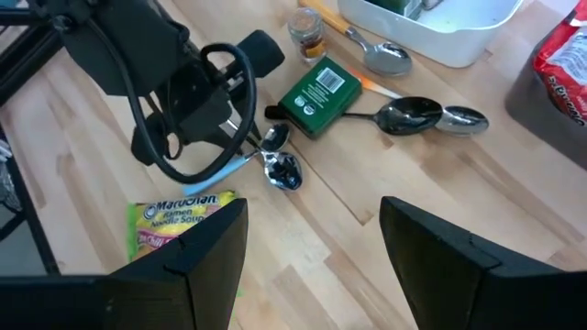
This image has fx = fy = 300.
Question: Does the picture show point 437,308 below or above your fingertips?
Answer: below

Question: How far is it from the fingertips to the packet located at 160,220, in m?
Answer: about 0.291m

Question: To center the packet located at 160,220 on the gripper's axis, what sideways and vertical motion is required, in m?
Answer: left by 0.164m; down by 0.128m

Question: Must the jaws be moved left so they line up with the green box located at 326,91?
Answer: no

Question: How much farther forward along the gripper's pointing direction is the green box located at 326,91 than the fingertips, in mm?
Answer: about 245mm

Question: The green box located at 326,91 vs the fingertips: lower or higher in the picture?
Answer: higher

